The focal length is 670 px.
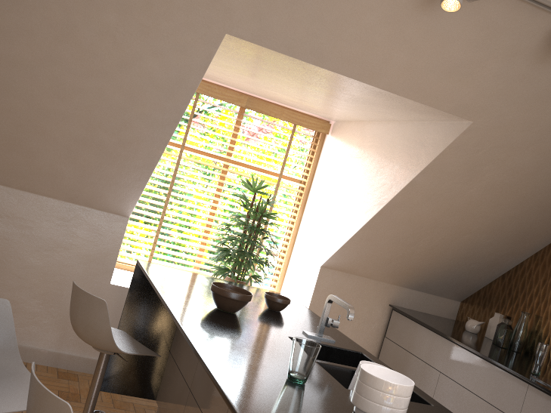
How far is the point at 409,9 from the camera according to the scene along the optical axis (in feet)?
10.0

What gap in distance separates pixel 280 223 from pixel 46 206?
74.7 inches

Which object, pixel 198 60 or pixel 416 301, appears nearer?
pixel 198 60

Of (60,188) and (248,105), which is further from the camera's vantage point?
(248,105)

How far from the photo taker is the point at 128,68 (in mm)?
3357

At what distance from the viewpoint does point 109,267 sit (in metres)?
4.47

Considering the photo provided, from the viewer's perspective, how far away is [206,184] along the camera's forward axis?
517 centimetres

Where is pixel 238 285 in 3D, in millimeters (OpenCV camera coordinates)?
(-224, 477, 4044)

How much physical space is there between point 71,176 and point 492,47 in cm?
253

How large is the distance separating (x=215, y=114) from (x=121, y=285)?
61.3 inches

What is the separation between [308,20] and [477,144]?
1.33 metres

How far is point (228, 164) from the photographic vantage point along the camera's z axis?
5207 millimetres

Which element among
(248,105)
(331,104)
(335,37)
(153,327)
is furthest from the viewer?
(248,105)

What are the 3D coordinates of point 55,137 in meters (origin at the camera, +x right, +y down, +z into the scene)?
(-1.27, -0.40, 3.80)

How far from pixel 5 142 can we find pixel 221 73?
1.49 m

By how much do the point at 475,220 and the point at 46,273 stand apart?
112 inches

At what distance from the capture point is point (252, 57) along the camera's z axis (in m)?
3.61

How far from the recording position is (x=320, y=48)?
10.7ft

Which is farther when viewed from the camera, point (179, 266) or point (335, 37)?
point (179, 266)

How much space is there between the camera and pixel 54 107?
3.60m

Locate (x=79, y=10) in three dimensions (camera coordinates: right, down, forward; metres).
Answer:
(-0.91, -0.91, 3.06)

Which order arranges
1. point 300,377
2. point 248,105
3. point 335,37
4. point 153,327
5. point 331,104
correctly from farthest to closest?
1. point 248,105
2. point 331,104
3. point 153,327
4. point 335,37
5. point 300,377

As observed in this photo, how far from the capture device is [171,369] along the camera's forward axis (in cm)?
391
